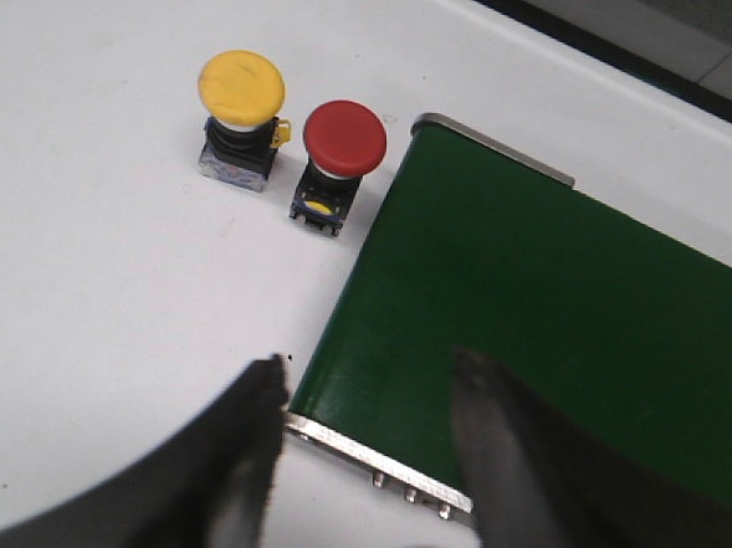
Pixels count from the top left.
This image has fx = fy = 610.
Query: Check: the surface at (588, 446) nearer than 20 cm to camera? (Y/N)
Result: Y
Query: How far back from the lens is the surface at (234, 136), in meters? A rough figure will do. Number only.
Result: 0.29
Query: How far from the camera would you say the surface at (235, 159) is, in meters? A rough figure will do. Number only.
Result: 0.31
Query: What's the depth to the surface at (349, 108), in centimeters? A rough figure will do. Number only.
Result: 28
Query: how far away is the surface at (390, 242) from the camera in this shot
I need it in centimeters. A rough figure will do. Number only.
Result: 27
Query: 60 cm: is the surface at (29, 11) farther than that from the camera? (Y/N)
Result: N
